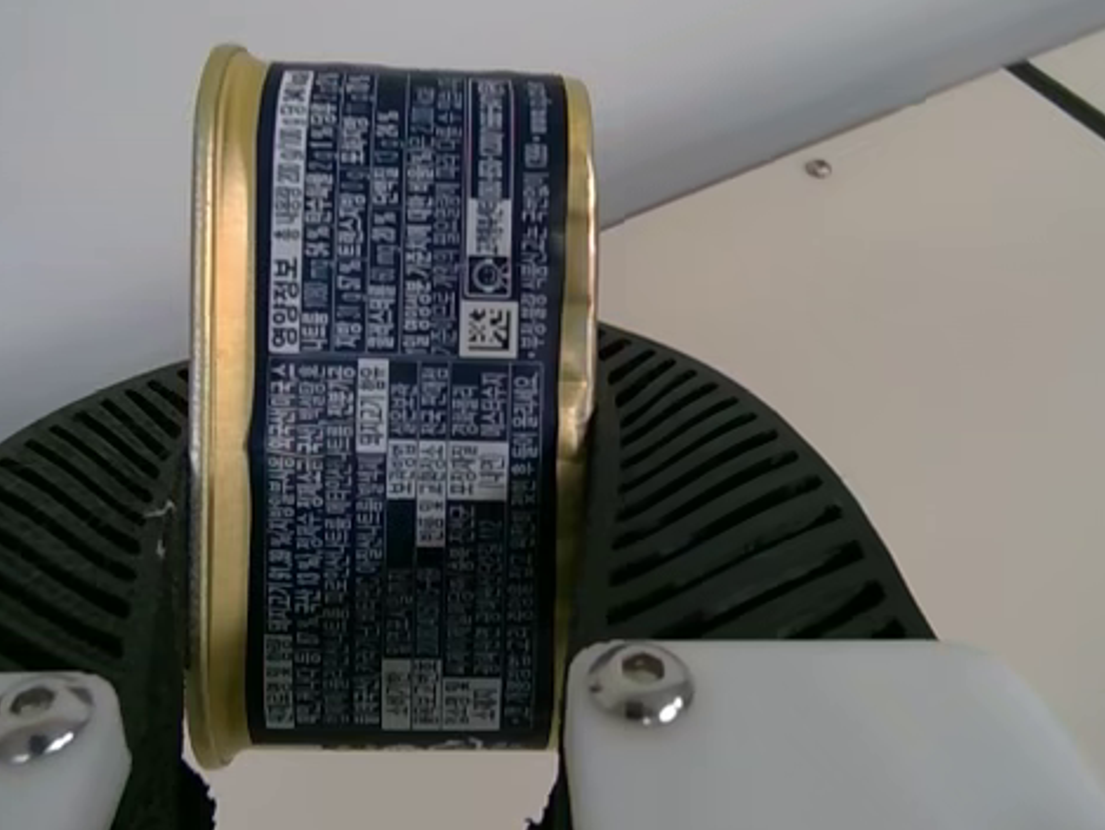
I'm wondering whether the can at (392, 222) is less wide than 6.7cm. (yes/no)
yes

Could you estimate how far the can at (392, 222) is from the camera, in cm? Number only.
10.5

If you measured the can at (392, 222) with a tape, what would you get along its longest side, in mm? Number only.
79

